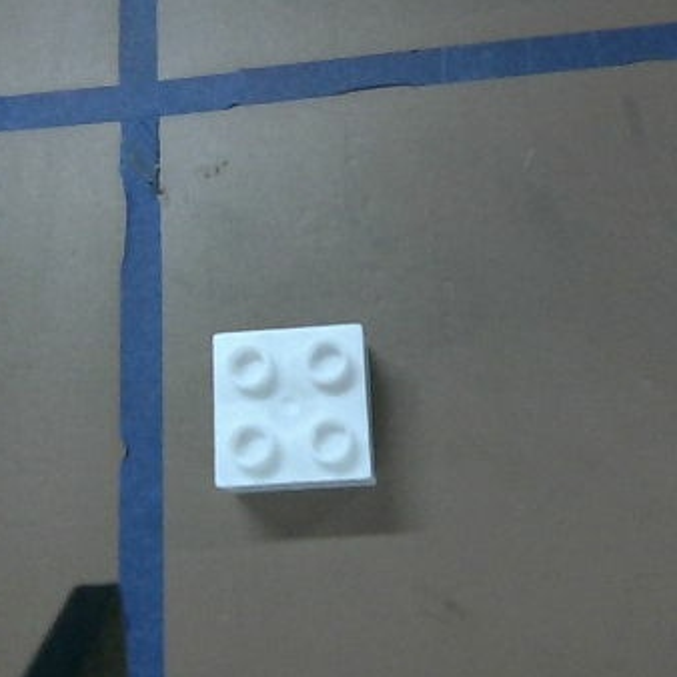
Operator: With depth held fixed, what translation aligns the gripper with the white block?
Robot: I'd say 2.0 centimeters to the left and 3.0 centimeters up.
Operator: How far must the jaws travel forward to reach the level of the white block?
Robot: Around 3.3 centimeters to go.
